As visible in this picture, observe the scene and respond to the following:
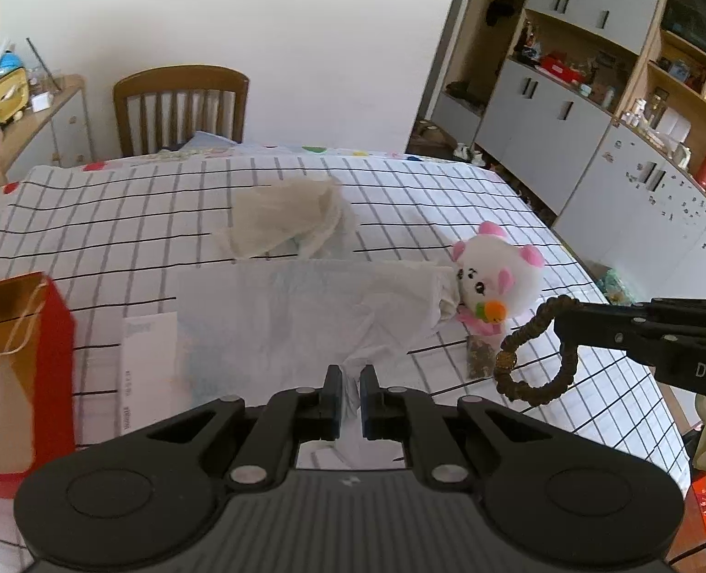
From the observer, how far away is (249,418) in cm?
8.9

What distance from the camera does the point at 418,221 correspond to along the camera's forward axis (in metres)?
0.475

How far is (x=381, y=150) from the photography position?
1406mm

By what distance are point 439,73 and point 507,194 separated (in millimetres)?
2675

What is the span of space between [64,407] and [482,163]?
2.838 metres

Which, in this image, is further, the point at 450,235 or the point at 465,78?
the point at 465,78

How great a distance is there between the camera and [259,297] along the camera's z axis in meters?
0.178

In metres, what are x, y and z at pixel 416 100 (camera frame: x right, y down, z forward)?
(0.266, -0.777, 1.262)

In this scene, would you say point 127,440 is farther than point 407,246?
No

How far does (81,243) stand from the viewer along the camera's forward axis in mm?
318

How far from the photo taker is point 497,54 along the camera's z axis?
221.1 centimetres

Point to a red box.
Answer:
[56, 353]

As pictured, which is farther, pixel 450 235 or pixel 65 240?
pixel 450 235

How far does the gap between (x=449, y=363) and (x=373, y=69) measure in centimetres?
118.0

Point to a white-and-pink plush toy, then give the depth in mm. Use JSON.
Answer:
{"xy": [500, 280], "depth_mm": 320}

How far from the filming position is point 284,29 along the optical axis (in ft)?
2.873

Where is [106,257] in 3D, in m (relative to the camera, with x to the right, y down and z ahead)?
(-0.279, -0.034, 0.315)

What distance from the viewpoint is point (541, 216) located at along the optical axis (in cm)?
213.4

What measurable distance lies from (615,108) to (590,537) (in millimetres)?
2311
